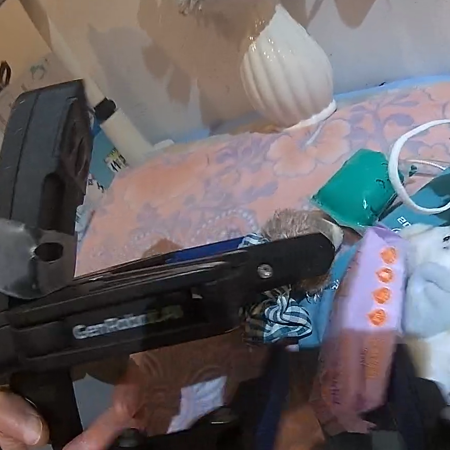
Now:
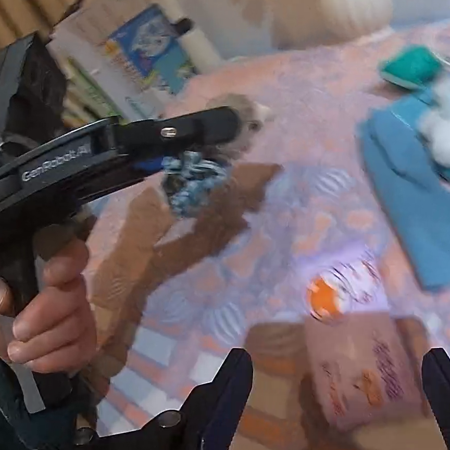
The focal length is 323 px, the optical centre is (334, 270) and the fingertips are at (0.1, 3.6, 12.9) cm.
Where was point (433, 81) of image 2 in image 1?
[390, 219]
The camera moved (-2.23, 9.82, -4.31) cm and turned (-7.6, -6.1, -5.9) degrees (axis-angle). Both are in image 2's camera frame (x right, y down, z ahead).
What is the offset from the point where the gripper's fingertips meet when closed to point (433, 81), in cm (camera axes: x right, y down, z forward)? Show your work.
In image 1: (390, 219)
Lens distortion: too large to triangulate
Estimated depth ≈ 21.9 cm
Right of the camera ≈ 8.0 cm
Down from the camera ≈ -15.2 cm
From the fingertips = (right, down, depth) − fingertips = (8.0, -15.2, 21.9) − (0.1, 3.6, 12.9) = (7.9, -18.8, 9.0) cm
Would closing now pinch that exact spot? no
